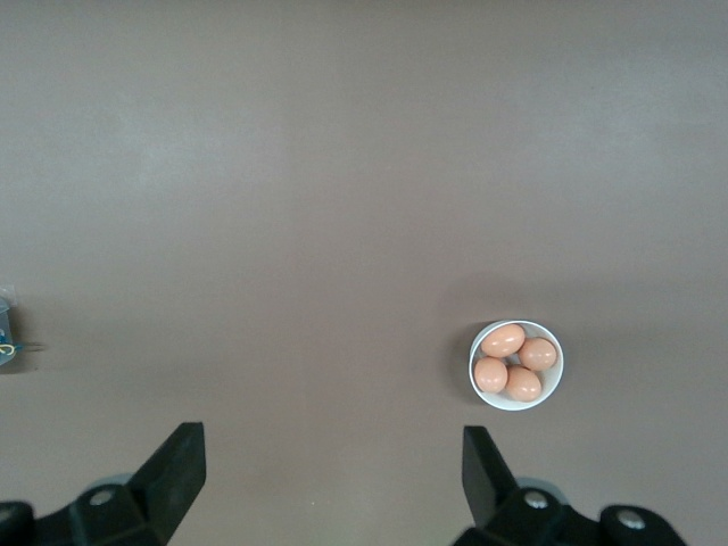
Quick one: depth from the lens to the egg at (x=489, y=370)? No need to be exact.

55 centimetres

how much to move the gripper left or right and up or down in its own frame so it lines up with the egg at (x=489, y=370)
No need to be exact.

right by 17 centimetres, down by 10 centimetres

